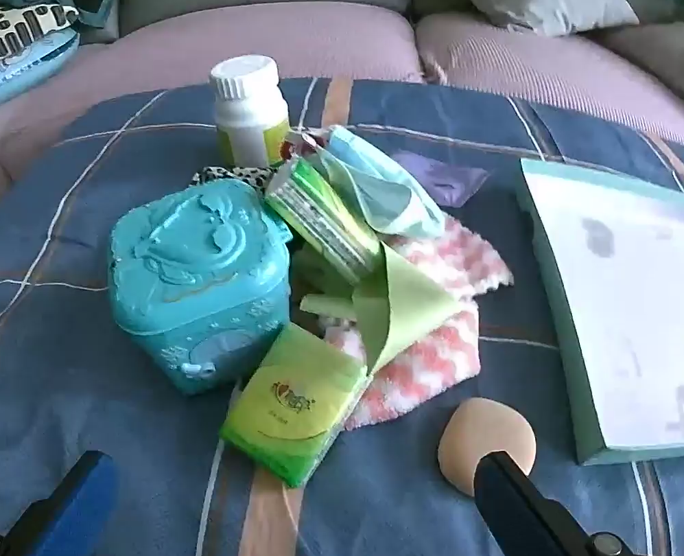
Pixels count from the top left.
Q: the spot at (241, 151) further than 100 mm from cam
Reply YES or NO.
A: YES
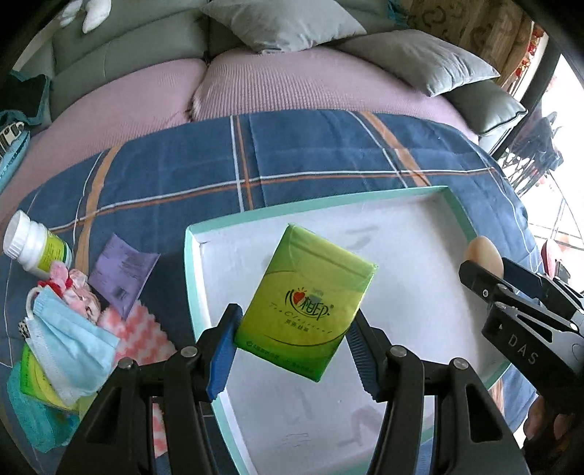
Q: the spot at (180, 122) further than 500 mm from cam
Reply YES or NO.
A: NO
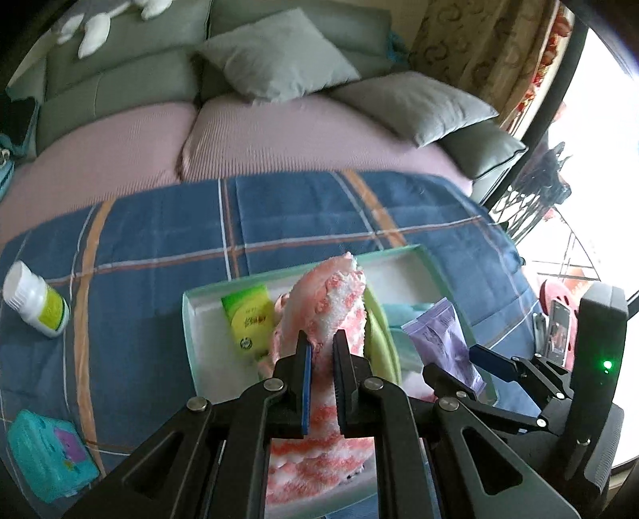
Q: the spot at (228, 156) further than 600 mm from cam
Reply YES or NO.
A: NO
